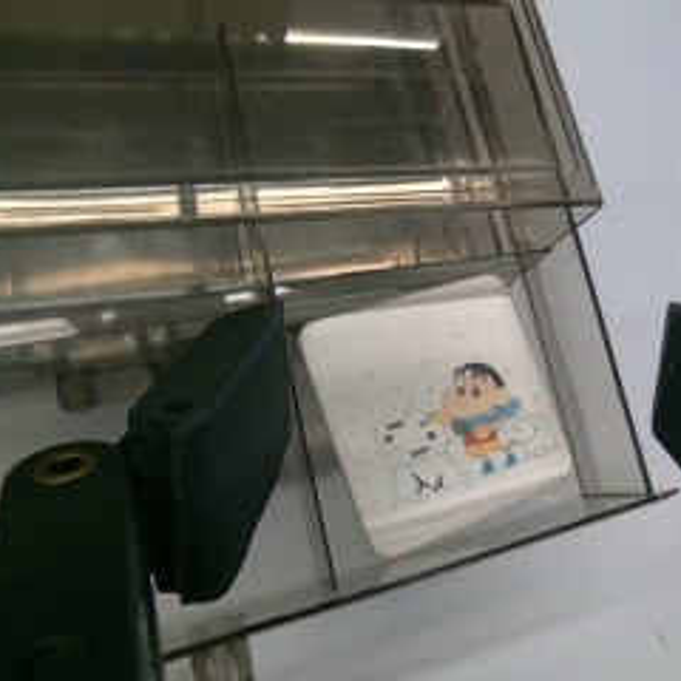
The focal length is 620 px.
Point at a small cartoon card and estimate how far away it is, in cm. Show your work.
Position in the image: (429, 381)
Opposite edges: (399, 298), (476, 518)
Size in pixels = √((476 − 399)² + (518 − 298)²) = 233 px
True size ≈ 5.6 cm
Distance = focal length × true size ÷ size in pixels = 620 × 5.6 ÷ 233 = 14.9 cm
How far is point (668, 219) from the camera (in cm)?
29.7
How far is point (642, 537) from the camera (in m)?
0.244
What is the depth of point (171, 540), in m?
0.065
